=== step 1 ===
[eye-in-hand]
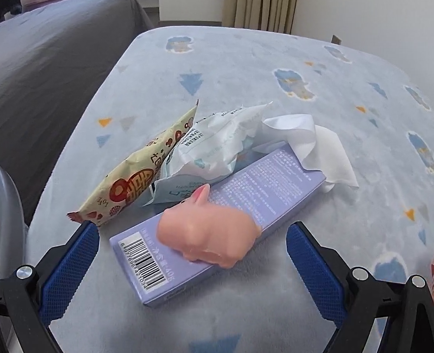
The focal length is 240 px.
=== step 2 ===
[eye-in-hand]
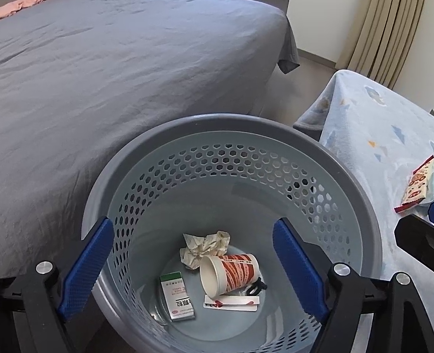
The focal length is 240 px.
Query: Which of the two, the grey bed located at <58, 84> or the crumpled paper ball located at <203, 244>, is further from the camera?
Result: The crumpled paper ball.
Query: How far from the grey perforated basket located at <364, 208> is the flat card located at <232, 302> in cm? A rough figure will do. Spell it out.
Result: Twenty-six centimetres.
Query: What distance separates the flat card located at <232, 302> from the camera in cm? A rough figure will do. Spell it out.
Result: Thirty-six centimetres.
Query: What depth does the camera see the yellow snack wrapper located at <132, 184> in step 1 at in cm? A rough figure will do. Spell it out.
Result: Fifteen centimetres.
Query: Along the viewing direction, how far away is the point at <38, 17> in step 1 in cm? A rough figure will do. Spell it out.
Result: Fifty-two centimetres.
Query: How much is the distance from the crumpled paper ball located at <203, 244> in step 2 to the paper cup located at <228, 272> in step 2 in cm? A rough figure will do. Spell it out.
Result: Seven centimetres.
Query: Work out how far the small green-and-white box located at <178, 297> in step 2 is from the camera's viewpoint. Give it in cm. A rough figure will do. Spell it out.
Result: Thirty-four centimetres.
